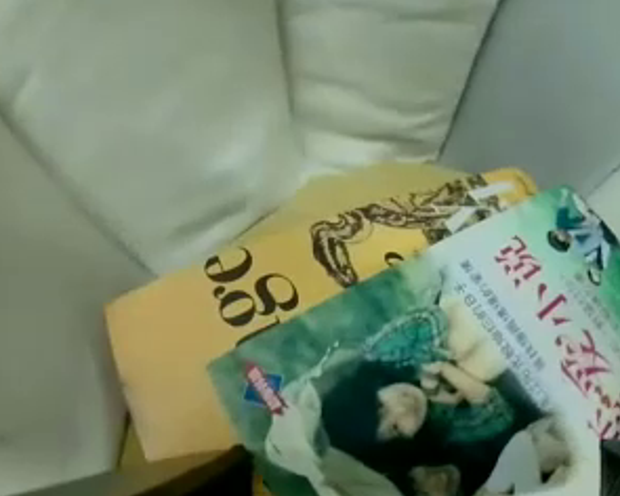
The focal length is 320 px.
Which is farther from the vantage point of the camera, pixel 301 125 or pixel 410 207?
pixel 301 125

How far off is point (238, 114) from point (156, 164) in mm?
48

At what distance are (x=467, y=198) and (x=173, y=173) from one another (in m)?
0.148

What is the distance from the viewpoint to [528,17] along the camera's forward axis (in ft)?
0.550

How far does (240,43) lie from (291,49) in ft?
0.109

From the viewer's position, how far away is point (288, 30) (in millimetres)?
173

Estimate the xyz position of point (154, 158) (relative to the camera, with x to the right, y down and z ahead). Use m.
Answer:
(-0.073, -0.041, 0.153)

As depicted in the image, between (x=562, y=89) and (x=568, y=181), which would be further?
(x=568, y=181)

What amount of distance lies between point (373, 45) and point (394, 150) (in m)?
0.073

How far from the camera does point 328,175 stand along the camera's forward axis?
8.58 inches

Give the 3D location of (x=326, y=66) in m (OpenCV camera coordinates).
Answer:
(0.004, -0.109, 0.185)

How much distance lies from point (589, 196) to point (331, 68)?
239 mm

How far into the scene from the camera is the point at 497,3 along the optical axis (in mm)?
170

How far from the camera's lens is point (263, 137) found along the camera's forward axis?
0.606ft

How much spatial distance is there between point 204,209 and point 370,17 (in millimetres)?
141

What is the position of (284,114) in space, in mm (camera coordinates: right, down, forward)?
(-18, -80, 195)

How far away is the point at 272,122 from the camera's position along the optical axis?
0.188 metres

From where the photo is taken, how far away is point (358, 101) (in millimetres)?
200

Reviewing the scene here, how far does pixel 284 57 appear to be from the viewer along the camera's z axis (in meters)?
0.184

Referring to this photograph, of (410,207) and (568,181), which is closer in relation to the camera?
(410,207)

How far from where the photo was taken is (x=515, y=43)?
17.8 centimetres
